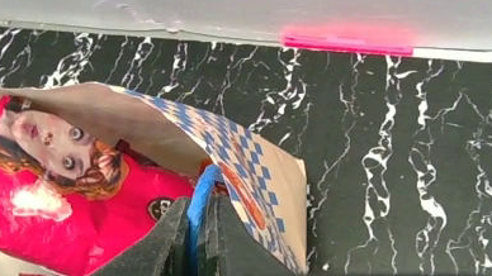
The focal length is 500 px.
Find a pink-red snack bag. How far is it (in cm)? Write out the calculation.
Position in the image: (50, 195)
Edge pixels: (29, 261), (88, 135)
Apparent size = sqrt((88 - 29)**2 + (261 - 135)**2) = 139 px
Real size ~ 9.9 cm
Distance = focal length * real size / apparent size = 500 * 9.9 / 139 = 35.6 cm
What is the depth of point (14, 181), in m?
0.346
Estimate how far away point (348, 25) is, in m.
0.589
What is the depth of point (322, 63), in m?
0.603
